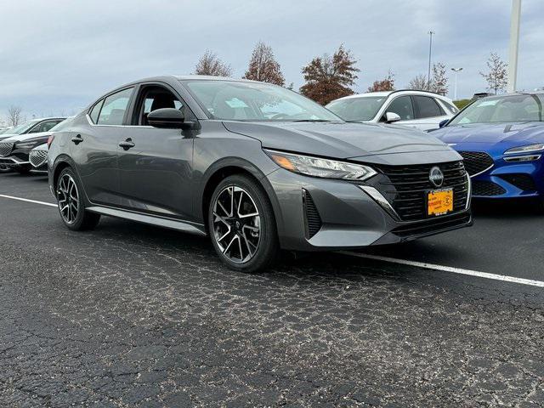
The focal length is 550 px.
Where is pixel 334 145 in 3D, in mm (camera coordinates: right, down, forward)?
(434, -404, 3828)

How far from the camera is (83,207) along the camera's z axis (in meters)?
5.85

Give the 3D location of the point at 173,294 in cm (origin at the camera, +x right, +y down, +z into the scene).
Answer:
(-66, 60, 368)

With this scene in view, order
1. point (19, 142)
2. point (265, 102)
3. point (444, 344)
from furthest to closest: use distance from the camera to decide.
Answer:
point (19, 142) → point (265, 102) → point (444, 344)

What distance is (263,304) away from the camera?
3.43 metres

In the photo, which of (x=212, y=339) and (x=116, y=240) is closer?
(x=212, y=339)

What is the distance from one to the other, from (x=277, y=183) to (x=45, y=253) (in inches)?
99.0

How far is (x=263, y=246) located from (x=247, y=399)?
1.74 metres

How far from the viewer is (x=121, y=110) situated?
546cm

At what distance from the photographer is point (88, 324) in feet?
10.3

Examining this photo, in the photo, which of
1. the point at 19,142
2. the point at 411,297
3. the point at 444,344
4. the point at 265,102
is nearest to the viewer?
the point at 444,344

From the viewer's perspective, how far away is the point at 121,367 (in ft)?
8.45

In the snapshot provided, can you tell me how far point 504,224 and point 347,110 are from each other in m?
4.30

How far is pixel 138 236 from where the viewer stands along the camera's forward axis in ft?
18.7

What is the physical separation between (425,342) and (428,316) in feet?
1.27

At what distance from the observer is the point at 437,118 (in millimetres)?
10383

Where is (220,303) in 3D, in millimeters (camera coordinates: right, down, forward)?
(-325, 625, 3480)

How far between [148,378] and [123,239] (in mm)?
3309

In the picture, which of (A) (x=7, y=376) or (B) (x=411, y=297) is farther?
(B) (x=411, y=297)

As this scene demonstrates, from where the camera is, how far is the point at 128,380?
96.2 inches

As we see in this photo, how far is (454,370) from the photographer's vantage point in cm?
248

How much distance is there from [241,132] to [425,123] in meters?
6.69
